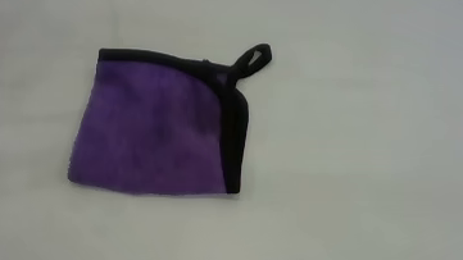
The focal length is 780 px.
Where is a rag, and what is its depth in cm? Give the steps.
Location: (157, 132)
Opposite edges: (82, 119), (248, 119)
Span in the image = 248 − 82 = 166 px
Physical span ≈ 11.8 cm
Distance from the camera = focal length × physical span ÷ span in the image = 780 × 11.8 ÷ 166 = 55.4 cm
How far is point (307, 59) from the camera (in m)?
0.603
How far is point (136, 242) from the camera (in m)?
0.519
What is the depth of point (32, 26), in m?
0.619
